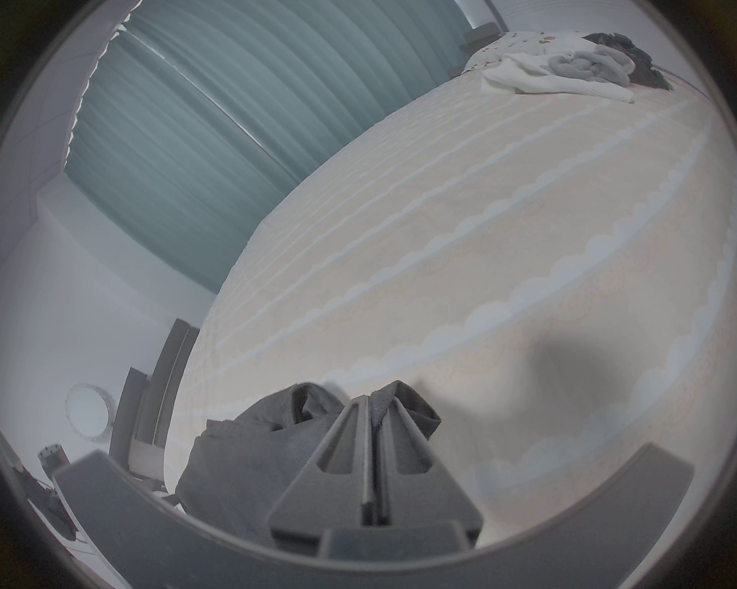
Prompt: Which one's further back, point [536, 229] or point [459, 213]?
Response: Point [459, 213]

Prompt: Which of point [539, 254] or point [259, 238] is the shorter distance from the camera?
Response: Point [539, 254]

Prompt: the depth at point [353, 217]? No need to be exact.
Response: 0.28 metres

